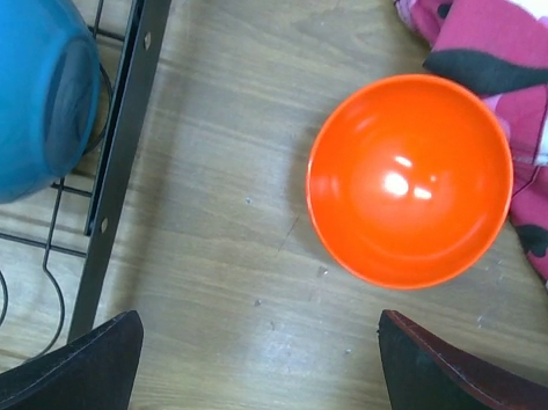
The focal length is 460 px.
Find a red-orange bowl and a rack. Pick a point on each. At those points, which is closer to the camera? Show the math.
Red-orange bowl: pixel (410, 167), depth ≈ 26.4 cm
Rack: pixel (94, 190), depth ≈ 22.8 cm
Depths: 22.8 < 26.4
Closer: rack
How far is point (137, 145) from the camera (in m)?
0.27
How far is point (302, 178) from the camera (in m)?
0.29
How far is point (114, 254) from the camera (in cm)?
29.3
